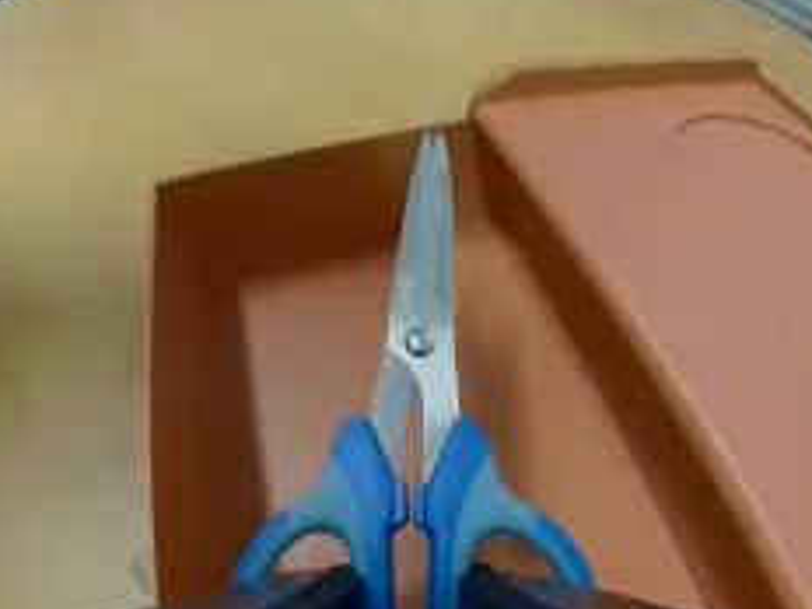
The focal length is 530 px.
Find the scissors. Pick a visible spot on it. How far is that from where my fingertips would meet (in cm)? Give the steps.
Where the fingertips would meet: pixel (374, 556), depth ≈ 10.7 cm
Scissors: pixel (362, 498), depth ≈ 10.3 cm
Forward = object depth - fingertip depth = 10.3 - 10.7 = -0.4 cm
Right of the fingertips ≈ -0.2 cm
Down from the fingertips ≈ -1.4 cm
Straight-line distance = √(forward² + right² + down²) = √((-0.4)² + (-0.2)² + (-1.4)²) = 1.5 cm
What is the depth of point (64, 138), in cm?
28.9
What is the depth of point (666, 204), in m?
0.154
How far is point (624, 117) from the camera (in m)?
0.182
